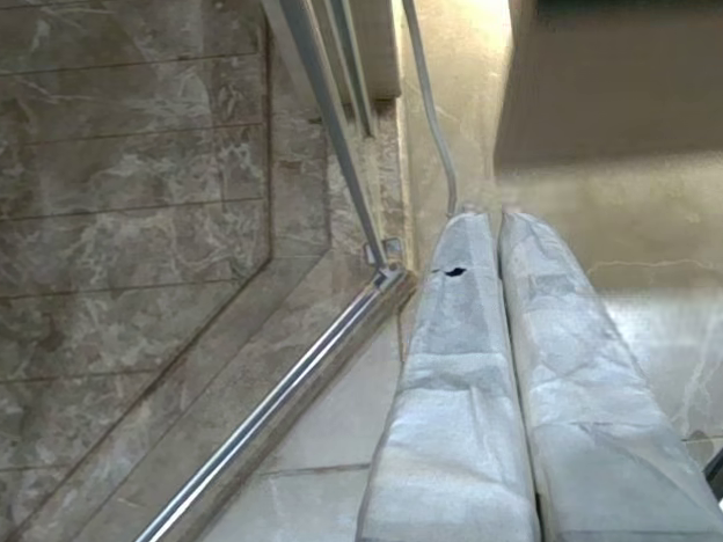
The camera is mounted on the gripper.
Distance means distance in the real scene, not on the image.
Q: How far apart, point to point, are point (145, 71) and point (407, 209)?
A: 296 mm
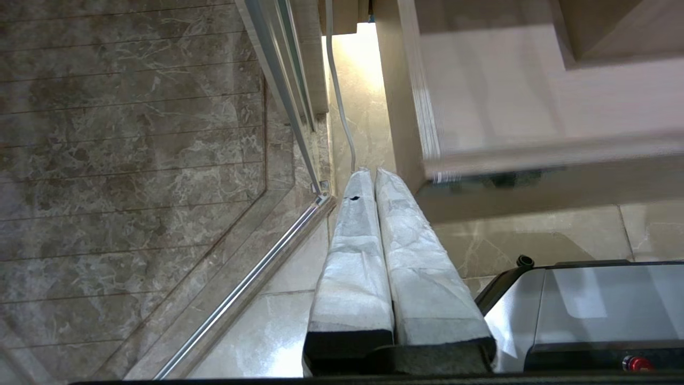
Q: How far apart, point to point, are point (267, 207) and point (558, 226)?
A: 547 mm
